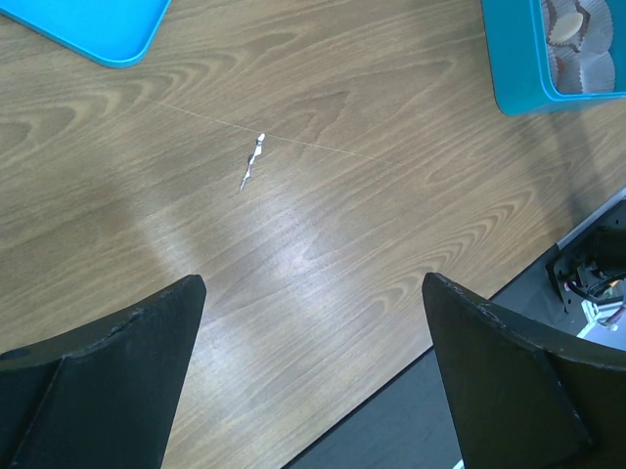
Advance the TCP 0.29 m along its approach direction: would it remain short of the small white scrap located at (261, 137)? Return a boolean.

false

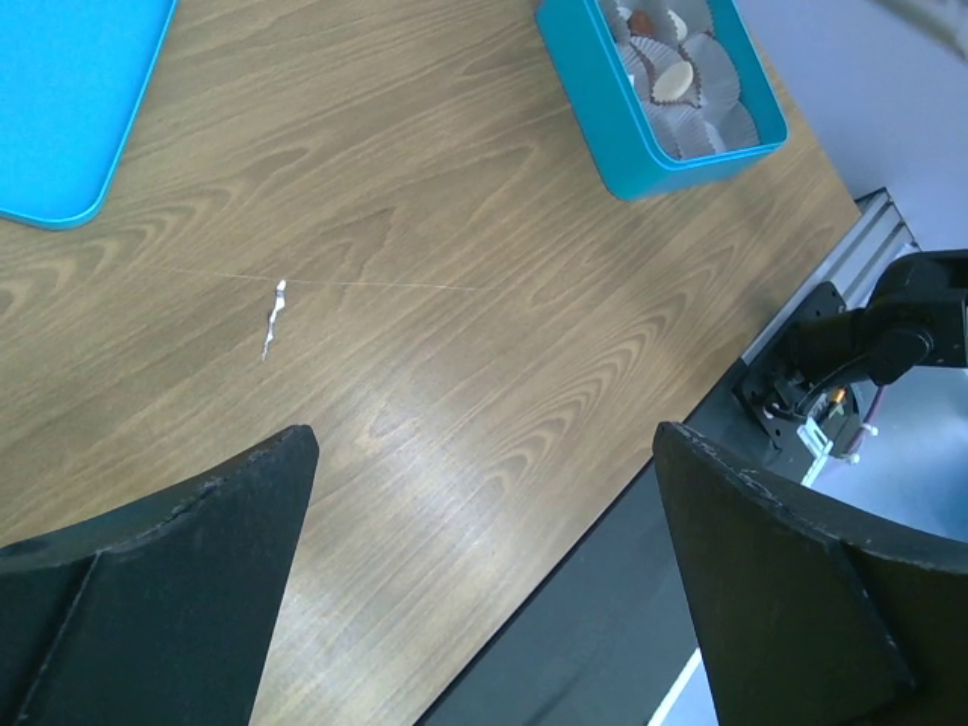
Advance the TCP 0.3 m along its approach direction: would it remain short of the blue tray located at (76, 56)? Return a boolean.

false

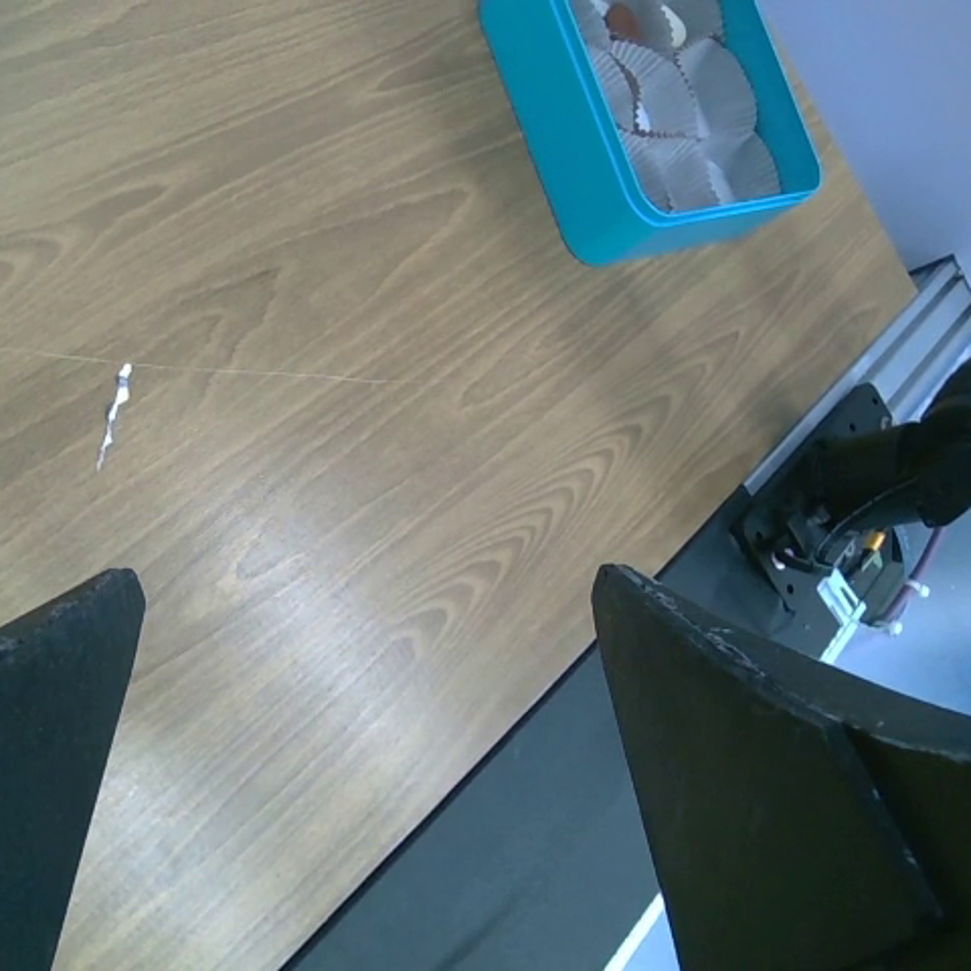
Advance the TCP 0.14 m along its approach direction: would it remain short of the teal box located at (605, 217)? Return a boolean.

true

